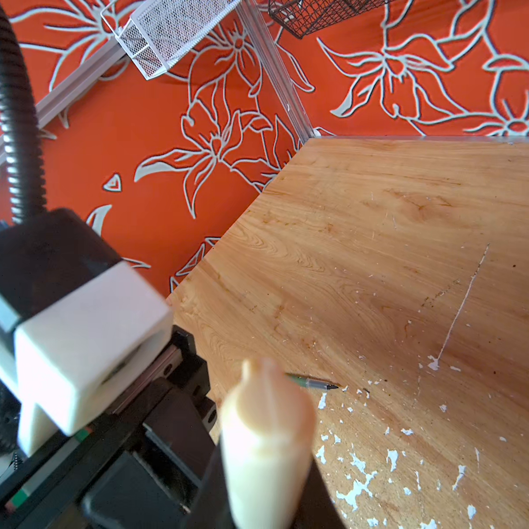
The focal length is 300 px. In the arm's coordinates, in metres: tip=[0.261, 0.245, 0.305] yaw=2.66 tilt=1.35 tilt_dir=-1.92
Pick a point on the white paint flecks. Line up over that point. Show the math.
White paint flecks: pixel (356, 485)
Spot straight below the gripper: below the picture
Offset right in the picture: about -0.056 m
Offset up in the picture: about 0.046 m
Picture right, in the arm's axes = (cos(yaw), sin(yaw)) = (cos(2.66), sin(2.66)) = (-0.886, 0.463)
Picture up, in the arm's axes = (-sin(yaw), cos(yaw)) = (-0.463, -0.886)
Move = offset right * picture right + offset up * picture up = -0.056 * (-0.886, 0.463) + 0.046 * (-0.463, -0.886) = (0.028, -0.067) m
New position = tip + move = (0.261, 0.245) + (0.028, -0.067) = (0.289, 0.178) m
Distance to move = sqrt(0.028^2 + (-0.067)^2) = 0.073 m
Lined up to begin with (within 0.02 m)? 0.073 >= 0.02, so no
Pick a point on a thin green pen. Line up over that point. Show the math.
Thin green pen: pixel (310, 380)
Spot straight below the gripper: below the picture
Offset right in the picture: about -0.089 m
Offset up in the picture: about 0.160 m
Picture right, in the arm's axes = (cos(yaw), sin(yaw)) = (cos(2.66), sin(2.66)) = (-0.886, 0.463)
Picture up, in the arm's axes = (-sin(yaw), cos(yaw)) = (-0.463, -0.886)
Move = offset right * picture right + offset up * picture up = -0.089 * (-0.886, 0.463) + 0.160 * (-0.463, -0.886) = (0.005, -0.183) m
New position = tip + move = (0.261, 0.245) + (0.005, -0.183) = (0.266, 0.062) m
Distance to move = sqrt(0.005^2 + (-0.183)^2) = 0.183 m
Lined up to begin with (within 0.02 m)? 0.183 >= 0.02, so no
